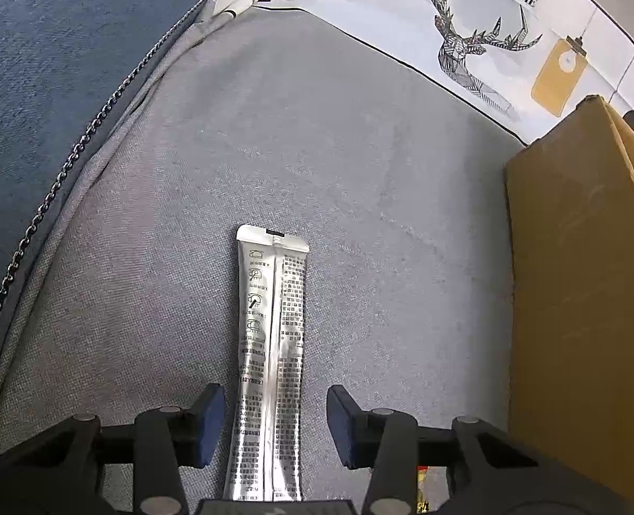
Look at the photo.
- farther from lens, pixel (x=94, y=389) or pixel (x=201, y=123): Pixel (x=201, y=123)
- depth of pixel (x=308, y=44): 316 millimeters
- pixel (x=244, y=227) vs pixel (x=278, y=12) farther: Pixel (x=278, y=12)
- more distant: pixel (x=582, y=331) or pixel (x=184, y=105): Pixel (x=184, y=105)
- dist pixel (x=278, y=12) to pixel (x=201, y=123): 186 millimeters
